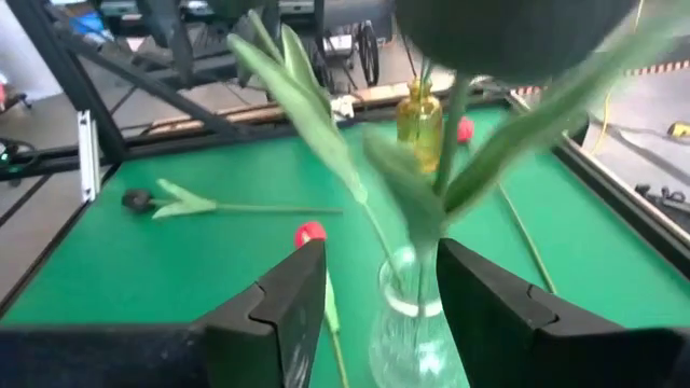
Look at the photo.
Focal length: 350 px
Would moving the gripper 36 millimetres in its pointing direction leave it still before the leaf seen at [298, 100]? True or false? -> true
Is it an upward or downward move in the gripper's image to point at the leaf seen at [298, 100]? -> up
L/R offset to the leaf seen at [298, 100] from the tips, in millimeters? Number only. Positive means right. -> -33
